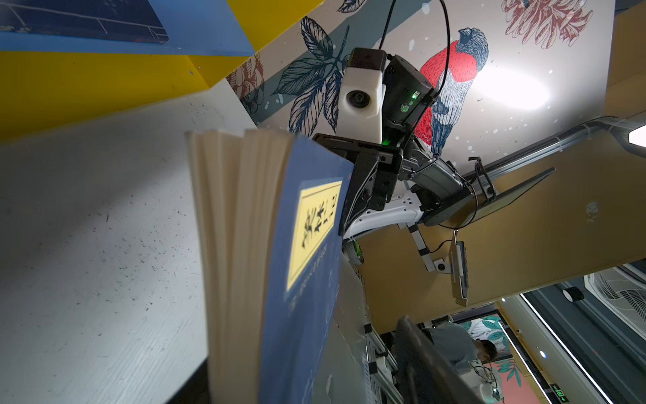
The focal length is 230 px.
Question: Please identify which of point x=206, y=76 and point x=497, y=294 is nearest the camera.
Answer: Point x=206, y=76.

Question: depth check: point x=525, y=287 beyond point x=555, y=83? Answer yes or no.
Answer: Yes.

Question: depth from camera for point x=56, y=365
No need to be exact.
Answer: 18 cm.

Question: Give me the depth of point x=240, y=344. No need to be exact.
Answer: 5 cm.

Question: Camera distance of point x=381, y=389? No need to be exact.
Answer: 72 cm.

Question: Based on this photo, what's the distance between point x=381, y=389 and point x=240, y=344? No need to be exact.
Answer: 88 cm.

